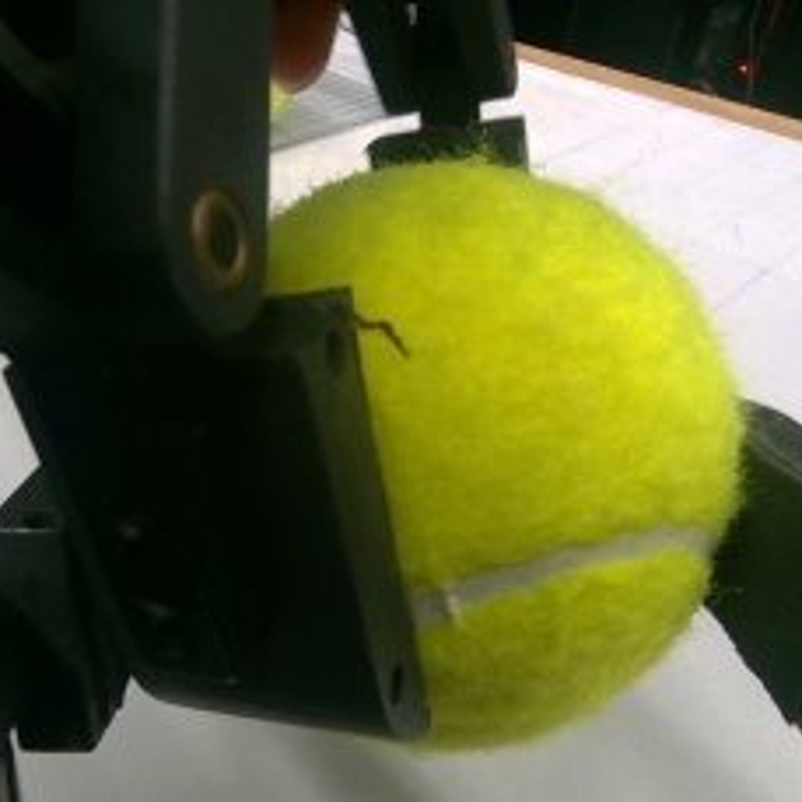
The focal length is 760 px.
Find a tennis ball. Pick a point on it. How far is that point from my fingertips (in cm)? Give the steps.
Where the fingertips would meet: at (426, 464), depth: about 11.2 cm
Tennis ball: at (555, 401), depth: about 5.5 cm
Forward = object depth - fingertip depth = 5.5 - 11.2 = -5.7 cm
Right of the fingertips: about 0.5 cm
Down from the fingertips: about -0.8 cm
Total distance = sqrt(forward^2 + right^2 + down^2) = sqrt((-5.7)^2 + 0.5^2 + (-0.8)^2) = 5.8 cm
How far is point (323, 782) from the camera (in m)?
0.138
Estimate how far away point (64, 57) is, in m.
0.044
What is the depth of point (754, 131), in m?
0.401
